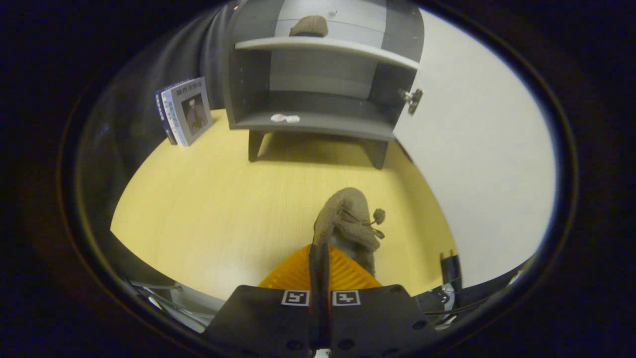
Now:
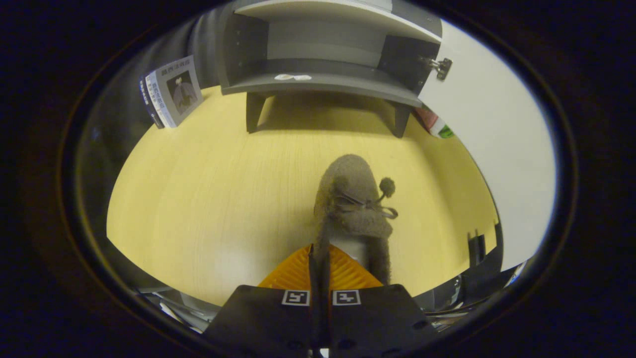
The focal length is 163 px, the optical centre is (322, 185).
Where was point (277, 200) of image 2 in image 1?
[267, 218]
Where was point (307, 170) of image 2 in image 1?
[293, 196]
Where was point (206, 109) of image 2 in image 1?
[215, 133]
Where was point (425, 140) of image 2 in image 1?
[406, 170]
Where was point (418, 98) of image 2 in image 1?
[392, 133]
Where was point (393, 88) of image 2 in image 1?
[372, 126]
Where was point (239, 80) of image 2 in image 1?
[243, 118]
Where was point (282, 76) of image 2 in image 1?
[277, 116]
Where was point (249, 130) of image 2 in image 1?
[250, 159]
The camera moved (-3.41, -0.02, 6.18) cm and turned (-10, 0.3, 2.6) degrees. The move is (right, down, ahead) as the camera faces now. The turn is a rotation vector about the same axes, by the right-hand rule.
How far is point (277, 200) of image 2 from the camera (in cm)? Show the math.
Match in image 1: (267, 218)
Lens distortion: too large to triangulate
Depth ≈ 22.4 cm
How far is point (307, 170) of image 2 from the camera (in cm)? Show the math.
Match in image 1: (293, 196)
Lens distortion: small
Without the rotation = (293, 196) rotated by (10, -0.3, -2.6) degrees = (292, 169)
Disparity in x = 292 - 307 = -15 px
Pixels from centre = 292 - 322 = -30 px
Depth = (focal length · move right - pixels from centre · move ahead) / disparity = (163 · (-3.41) - (-30) · 6.18) / (-15) = (-555.83 - (-185.4)) / (-15) = -370.43 / (-15) = 24.7 cm
